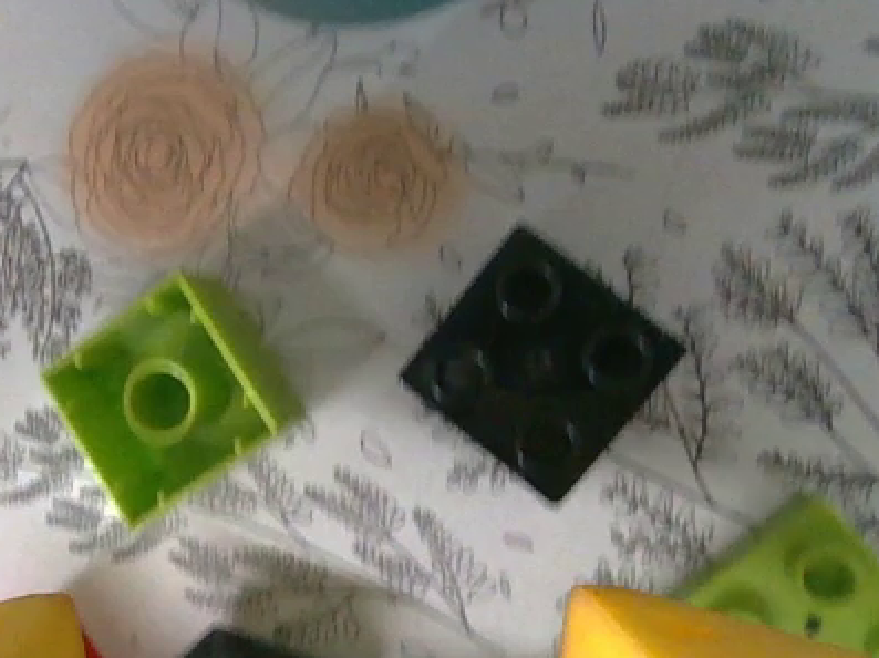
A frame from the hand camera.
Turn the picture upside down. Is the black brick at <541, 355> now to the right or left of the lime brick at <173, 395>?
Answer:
Left.
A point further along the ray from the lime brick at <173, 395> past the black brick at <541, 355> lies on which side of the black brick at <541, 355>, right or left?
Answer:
Right.
